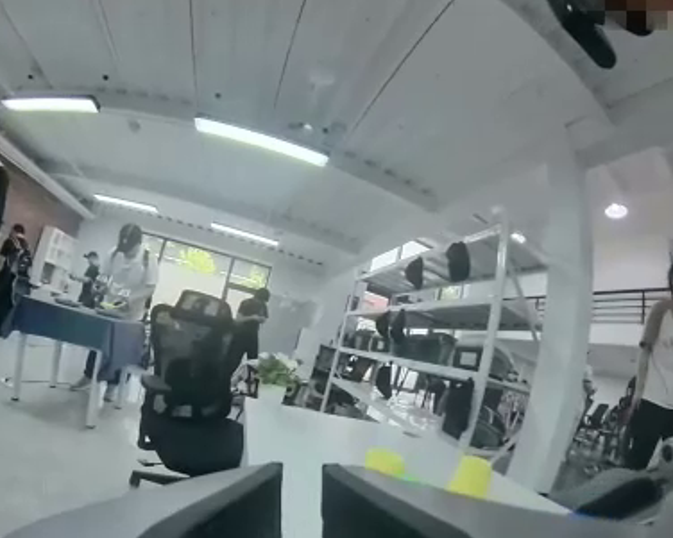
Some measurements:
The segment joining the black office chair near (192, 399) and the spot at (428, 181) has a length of 295 cm.
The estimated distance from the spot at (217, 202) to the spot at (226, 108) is 191 cm.
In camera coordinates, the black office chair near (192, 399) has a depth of 113 cm.
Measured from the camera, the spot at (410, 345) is 215 cm away.
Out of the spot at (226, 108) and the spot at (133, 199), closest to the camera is the spot at (226, 108).
